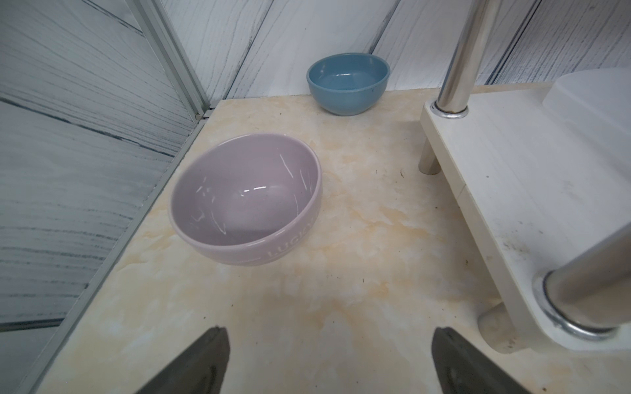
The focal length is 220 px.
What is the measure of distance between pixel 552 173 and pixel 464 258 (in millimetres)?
80

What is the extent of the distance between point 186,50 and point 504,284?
18.90 inches

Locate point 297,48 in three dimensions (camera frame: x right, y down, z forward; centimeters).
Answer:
(-4.0, -23.6, 34.6)

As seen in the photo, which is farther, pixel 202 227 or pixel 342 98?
pixel 342 98

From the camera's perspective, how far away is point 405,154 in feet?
0.85

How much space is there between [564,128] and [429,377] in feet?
0.67

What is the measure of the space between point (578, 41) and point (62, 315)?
728mm

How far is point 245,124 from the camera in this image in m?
0.33

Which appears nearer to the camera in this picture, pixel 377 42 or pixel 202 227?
pixel 202 227

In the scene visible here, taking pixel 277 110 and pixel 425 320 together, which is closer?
pixel 425 320

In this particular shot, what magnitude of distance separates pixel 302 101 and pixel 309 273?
27.7 centimetres

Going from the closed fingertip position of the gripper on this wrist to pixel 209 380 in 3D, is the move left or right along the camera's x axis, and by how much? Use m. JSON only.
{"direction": "left", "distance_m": 0.043}

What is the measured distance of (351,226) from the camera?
0.21m

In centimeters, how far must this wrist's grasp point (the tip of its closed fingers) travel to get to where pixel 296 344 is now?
7.4

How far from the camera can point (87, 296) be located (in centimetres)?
20.9

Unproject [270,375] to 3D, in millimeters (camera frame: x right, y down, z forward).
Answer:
(-35, 103, 146)

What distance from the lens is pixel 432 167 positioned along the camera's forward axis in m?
0.23

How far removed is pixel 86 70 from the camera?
9.82 inches

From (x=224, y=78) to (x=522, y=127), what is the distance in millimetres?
415

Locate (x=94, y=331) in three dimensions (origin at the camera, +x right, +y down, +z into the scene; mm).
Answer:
(-178, 89, 171)

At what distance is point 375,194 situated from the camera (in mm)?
227

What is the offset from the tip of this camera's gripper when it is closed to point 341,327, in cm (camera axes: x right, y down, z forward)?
(1.3, 3.0, 6.4)

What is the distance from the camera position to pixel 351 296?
0.17 metres

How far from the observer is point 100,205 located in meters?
0.26

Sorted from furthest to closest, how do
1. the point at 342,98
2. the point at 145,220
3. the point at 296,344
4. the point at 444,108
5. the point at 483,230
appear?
the point at 342,98 → the point at 145,220 → the point at 444,108 → the point at 296,344 → the point at 483,230

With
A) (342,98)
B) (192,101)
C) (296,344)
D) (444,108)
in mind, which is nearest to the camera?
(296,344)

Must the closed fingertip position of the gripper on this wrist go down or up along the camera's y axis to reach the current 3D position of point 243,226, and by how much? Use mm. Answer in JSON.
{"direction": "up", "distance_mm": 35}
